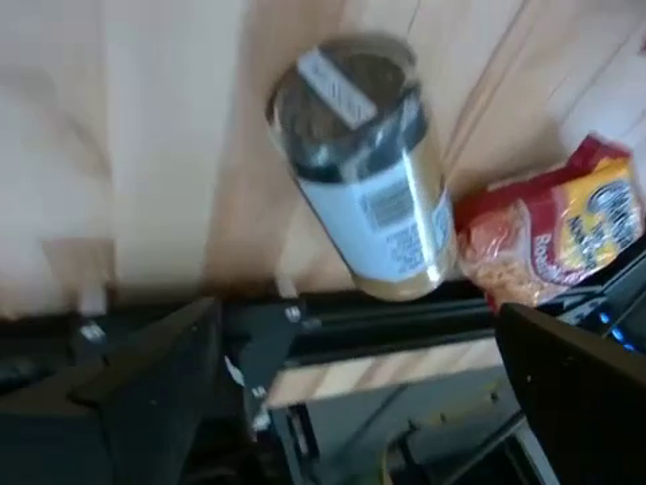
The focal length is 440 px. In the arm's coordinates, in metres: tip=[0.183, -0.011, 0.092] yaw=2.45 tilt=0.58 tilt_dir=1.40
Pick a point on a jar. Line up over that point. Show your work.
Jar: pixel (361, 170)
Going straight down, the gripper lands at: (291, 156)
Gap right in the picture ≈ 0.020 m
Gap up in the picture ≈ 0.001 m
Picture right, in the arm's axes = (cos(yaw), sin(yaw)) = (cos(2.45), sin(2.45)) = (-0.770, 0.638)
Picture up, in the arm's axes = (-sin(yaw), cos(yaw)) = (-0.638, -0.770)
Move = gap right × picture right + gap up × picture up = 0.020 × (-0.770, 0.638) + 0.001 × (-0.638, -0.770) = (-0.016, 0.012) m
Target = tip + move = (0.183, -0.011) + (-0.016, 0.012) = (0.167, 0.001) m
Distance to move = √((-0.016)² + 0.012²) = 0.02000 m
Lined up before moving (within 0.02 m)? 0.02000 ≥ 0.02, so no
